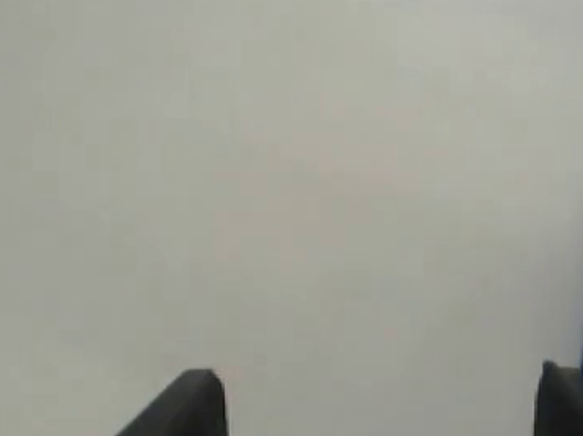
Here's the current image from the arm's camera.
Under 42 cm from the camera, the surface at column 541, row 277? yes
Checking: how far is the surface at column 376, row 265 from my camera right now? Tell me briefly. Estimated at 18.9 cm.
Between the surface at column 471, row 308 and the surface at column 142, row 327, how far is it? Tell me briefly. Close to 8.9 cm.
